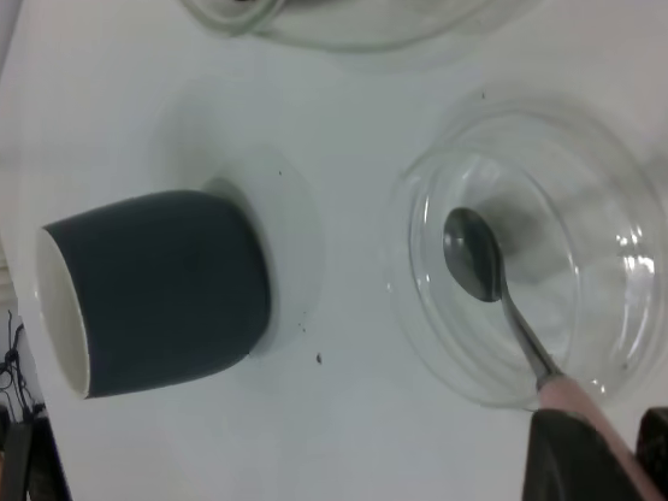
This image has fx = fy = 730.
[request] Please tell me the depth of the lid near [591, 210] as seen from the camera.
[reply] 7.7 in
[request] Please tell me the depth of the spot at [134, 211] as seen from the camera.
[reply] 13.1 in
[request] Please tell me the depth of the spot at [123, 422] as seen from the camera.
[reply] 24.2 in
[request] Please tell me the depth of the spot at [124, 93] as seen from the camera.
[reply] 17.8 in
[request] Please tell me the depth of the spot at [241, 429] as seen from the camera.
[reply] 16.2 in
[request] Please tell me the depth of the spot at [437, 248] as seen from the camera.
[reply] 9.7 in
